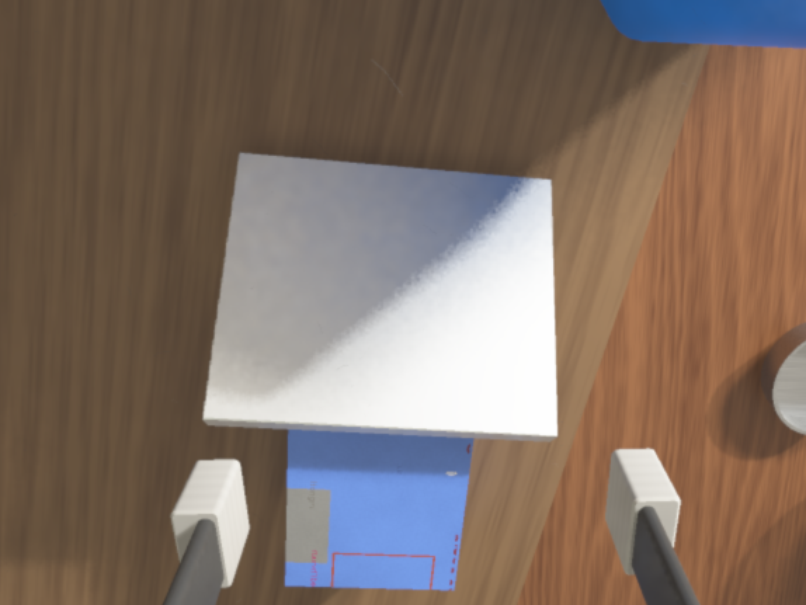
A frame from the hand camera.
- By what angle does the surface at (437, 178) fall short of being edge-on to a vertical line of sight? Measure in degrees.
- About 49 deg.
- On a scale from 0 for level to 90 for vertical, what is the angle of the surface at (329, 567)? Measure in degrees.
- About 0 deg.
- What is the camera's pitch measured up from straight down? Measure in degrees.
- About 20 deg.
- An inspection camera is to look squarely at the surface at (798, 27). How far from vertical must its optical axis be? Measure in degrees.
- About 90 deg.
